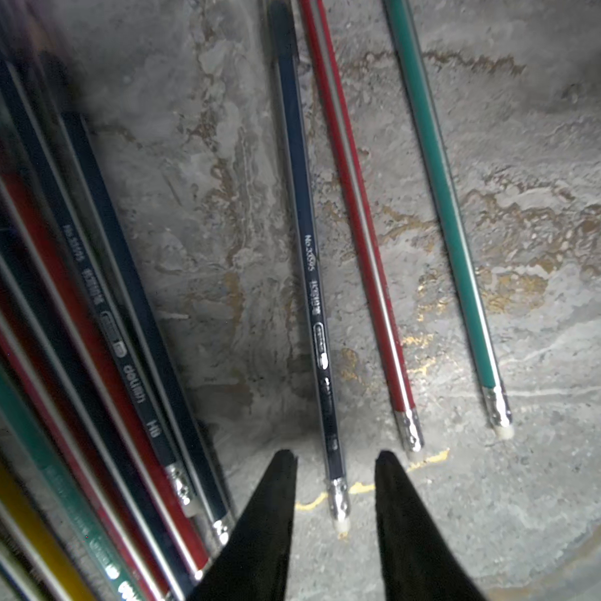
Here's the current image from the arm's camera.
For the fingers to point right at the bare red pencil @ x=316, y=21, the wrist-cam view says move up.
The green pencil @ x=446, y=199 sits 3.5 inches from the gripper's fingertips.
The forward distance from the fingertips along the gripper's pointing direction to the bare red pencil @ x=316, y=21 is 3.0 inches.
